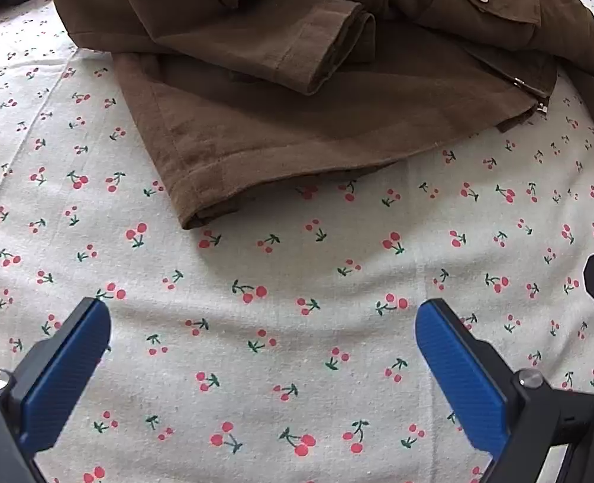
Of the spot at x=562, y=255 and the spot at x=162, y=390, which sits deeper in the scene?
spot at x=562, y=255
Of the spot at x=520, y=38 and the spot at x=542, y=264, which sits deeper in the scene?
spot at x=520, y=38
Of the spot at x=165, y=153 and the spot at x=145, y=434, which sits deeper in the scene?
spot at x=165, y=153
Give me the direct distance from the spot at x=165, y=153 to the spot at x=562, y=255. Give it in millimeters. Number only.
256
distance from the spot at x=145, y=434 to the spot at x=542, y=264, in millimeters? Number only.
237
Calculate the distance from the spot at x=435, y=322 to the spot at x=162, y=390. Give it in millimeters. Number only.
127
